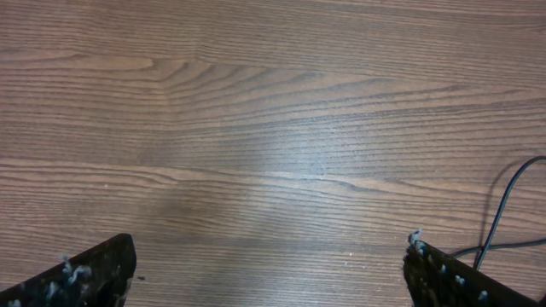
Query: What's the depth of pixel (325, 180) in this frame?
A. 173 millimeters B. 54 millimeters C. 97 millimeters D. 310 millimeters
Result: D.
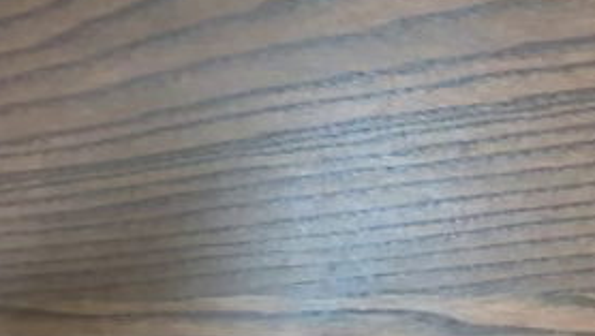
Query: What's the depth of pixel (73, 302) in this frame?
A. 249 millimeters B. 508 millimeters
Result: A.
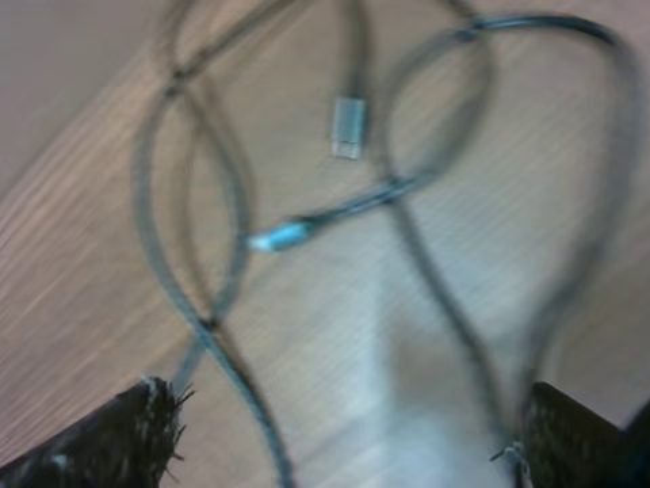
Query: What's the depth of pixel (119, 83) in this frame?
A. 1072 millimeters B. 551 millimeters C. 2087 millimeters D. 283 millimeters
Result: D.
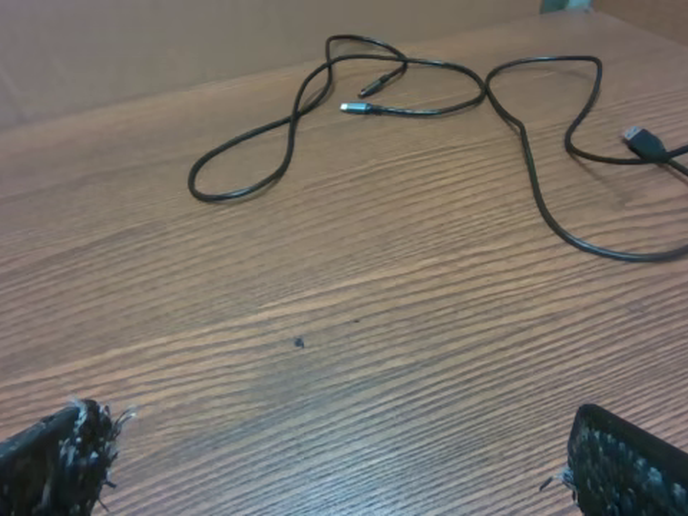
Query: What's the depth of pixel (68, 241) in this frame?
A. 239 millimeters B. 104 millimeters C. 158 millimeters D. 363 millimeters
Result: D.
